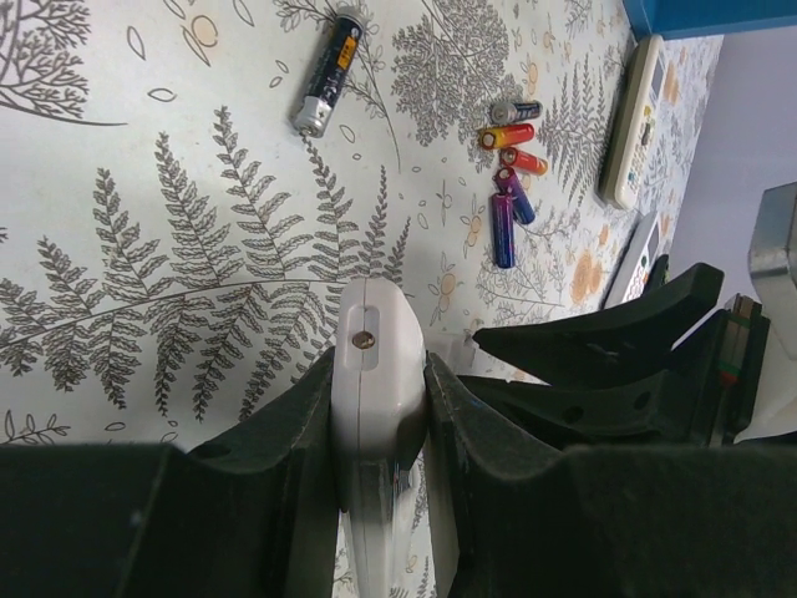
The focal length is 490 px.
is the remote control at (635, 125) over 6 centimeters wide no
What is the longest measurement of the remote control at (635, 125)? 13.3 centimeters
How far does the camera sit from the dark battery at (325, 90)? 15.2 centimeters
